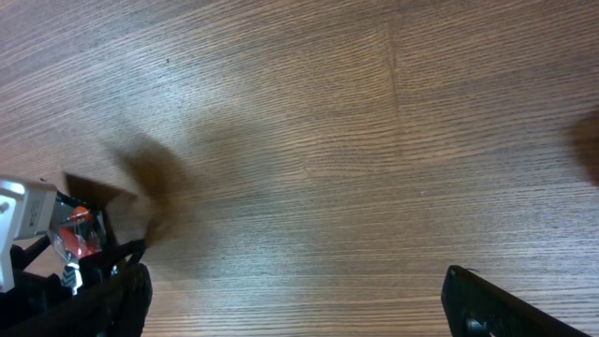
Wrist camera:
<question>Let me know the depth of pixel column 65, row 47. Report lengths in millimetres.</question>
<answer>Approx. 262 millimetres.</answer>
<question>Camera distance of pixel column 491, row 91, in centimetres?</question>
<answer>Approx. 20.0 centimetres.</answer>
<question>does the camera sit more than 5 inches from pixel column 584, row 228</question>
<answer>Yep.</answer>
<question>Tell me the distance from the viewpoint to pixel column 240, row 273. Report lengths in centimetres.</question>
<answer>Approx. 29.7 centimetres.</answer>
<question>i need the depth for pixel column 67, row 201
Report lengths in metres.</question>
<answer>Approx. 0.299 metres.</answer>
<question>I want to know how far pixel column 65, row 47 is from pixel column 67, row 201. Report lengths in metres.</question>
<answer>Approx. 0.146 metres.</answer>
